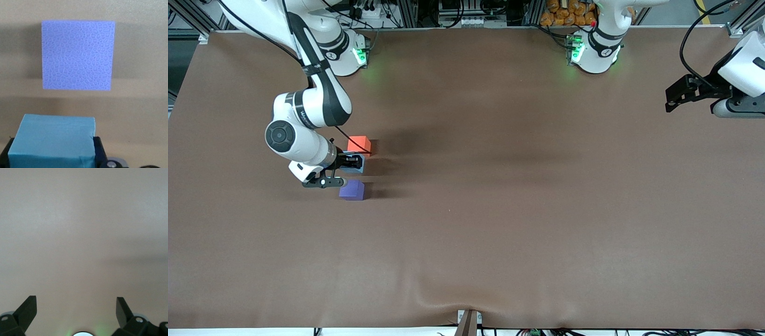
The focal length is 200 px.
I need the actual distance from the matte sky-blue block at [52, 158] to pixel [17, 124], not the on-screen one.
14.0 cm
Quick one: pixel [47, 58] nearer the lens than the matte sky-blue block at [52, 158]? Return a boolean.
False
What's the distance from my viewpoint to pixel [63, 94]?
24.4 cm
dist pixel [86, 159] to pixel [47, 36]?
9.7 cm
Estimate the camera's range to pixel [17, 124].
25.6 cm
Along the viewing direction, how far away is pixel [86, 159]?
13.3 cm
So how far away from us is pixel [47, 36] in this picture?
16.2 cm
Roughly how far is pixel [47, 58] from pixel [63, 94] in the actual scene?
8.4 cm
